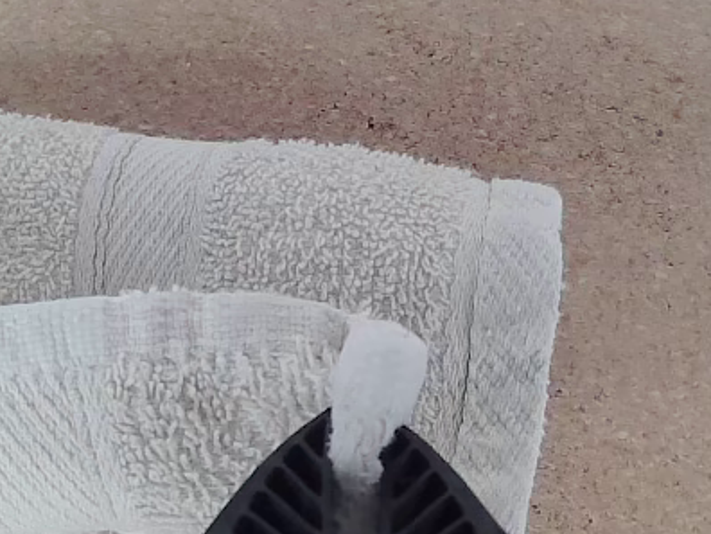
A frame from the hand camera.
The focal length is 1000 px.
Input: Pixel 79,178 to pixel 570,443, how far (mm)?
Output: 117
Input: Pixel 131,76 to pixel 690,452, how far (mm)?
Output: 157
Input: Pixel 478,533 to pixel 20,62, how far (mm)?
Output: 174
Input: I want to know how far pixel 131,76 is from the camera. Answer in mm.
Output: 230
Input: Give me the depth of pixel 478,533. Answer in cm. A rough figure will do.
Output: 11
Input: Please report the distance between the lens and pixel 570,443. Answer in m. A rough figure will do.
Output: 0.21
